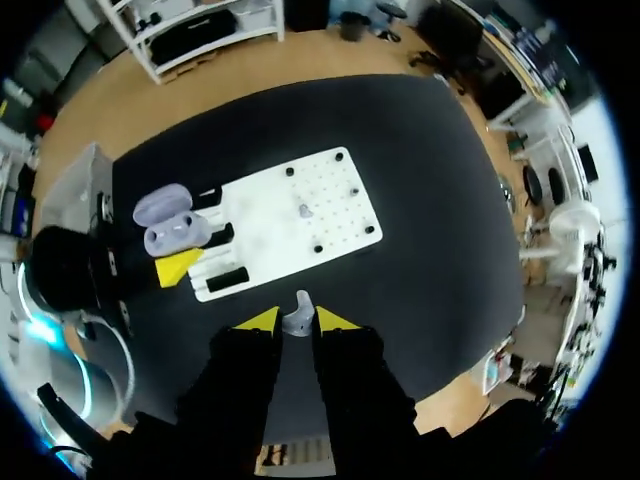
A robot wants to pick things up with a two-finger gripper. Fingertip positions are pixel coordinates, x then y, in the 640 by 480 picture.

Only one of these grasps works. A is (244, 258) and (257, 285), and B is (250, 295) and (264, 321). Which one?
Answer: A

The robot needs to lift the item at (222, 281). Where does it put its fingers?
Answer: [[227, 264], [237, 292]]

